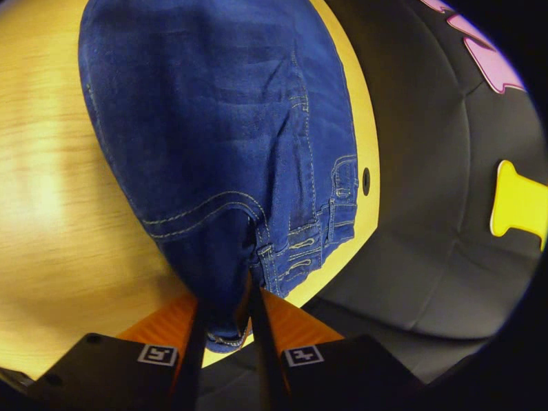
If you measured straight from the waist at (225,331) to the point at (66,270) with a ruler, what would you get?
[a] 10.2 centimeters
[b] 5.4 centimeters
a
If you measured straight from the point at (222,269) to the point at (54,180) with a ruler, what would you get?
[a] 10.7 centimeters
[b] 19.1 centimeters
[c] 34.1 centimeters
a
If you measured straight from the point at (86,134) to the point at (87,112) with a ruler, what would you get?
1.3 centimeters.
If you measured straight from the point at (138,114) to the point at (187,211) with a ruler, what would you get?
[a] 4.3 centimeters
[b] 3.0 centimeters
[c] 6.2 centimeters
c
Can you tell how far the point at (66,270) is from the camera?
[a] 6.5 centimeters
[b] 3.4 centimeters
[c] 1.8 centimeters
a
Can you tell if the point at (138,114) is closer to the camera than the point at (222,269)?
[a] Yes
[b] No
a
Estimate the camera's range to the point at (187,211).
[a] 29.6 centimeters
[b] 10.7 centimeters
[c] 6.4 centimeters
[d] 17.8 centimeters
b
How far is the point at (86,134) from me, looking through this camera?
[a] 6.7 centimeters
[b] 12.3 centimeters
a
